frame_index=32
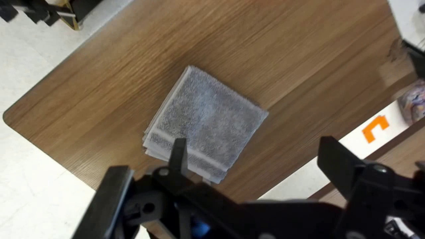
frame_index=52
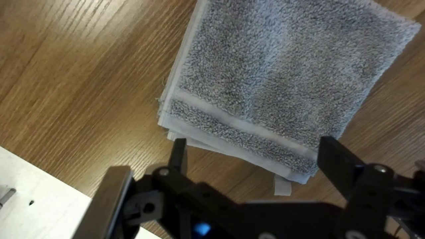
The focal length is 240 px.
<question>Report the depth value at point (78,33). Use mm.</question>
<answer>Roughly 213 mm.</answer>
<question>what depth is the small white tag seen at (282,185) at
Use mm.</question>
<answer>Roughly 267 mm.</answer>
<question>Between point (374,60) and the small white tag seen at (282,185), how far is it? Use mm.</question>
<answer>Roughly 150 mm.</answer>
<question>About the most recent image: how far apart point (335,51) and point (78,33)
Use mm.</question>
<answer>Roughly 221 mm.</answer>
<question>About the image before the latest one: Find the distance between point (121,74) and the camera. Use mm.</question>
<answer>Roughly 397 mm.</answer>
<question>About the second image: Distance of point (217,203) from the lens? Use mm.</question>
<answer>Roughly 86 mm.</answer>
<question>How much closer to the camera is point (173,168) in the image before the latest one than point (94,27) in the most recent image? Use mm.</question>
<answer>92 mm.</answer>
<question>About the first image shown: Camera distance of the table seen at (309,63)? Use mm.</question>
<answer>Roughly 435 mm.</answer>
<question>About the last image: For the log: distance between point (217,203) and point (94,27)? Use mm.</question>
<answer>Roughly 197 mm.</answer>
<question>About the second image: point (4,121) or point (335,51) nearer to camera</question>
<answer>Point (335,51).</answer>
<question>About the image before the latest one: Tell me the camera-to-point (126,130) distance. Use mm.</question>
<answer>Roughly 432 mm.</answer>
